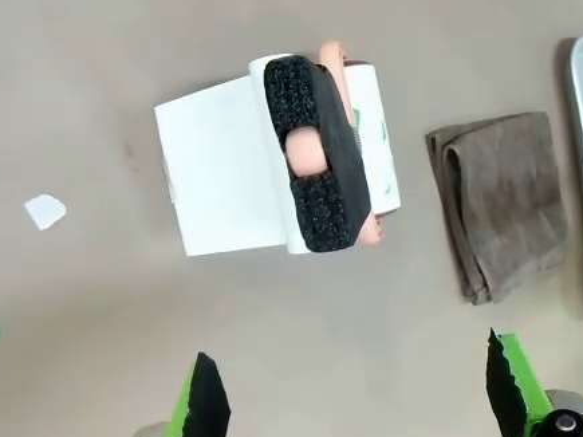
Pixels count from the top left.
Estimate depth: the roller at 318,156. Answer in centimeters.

19.1 centimeters

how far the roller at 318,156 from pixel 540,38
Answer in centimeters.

42.4 centimeters

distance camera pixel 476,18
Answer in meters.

0.427 meters

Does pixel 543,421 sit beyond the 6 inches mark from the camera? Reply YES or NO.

NO

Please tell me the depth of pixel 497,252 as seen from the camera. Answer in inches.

16.7 inches

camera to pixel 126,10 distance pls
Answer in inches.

12.0 inches

